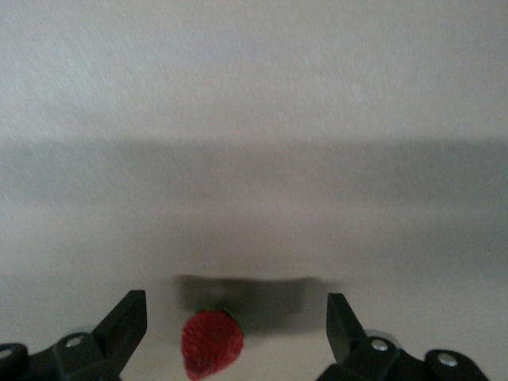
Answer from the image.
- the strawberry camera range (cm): 15
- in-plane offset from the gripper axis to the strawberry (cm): left: 1; down: 1
